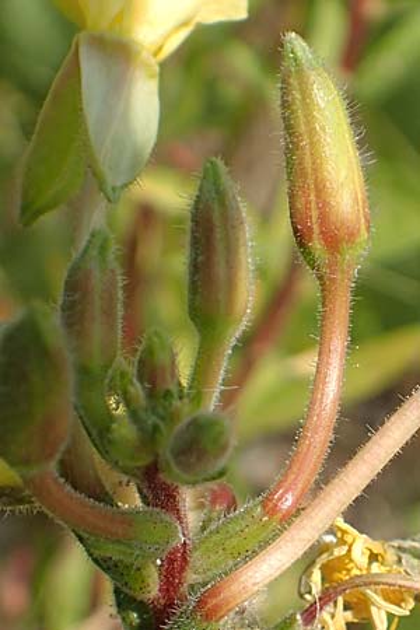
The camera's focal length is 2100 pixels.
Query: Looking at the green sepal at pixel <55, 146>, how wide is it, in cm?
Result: 0.4 centimeters
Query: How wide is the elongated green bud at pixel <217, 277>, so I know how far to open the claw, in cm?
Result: 0.4 centimeters
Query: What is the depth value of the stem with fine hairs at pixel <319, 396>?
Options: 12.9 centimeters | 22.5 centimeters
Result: 12.9 centimeters
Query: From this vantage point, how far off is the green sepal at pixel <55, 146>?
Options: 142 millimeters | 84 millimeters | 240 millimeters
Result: 142 millimeters
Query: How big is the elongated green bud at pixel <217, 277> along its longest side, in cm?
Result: 1.5 centimeters
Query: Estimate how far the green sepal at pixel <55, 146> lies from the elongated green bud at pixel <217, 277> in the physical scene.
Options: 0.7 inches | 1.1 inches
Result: 0.7 inches
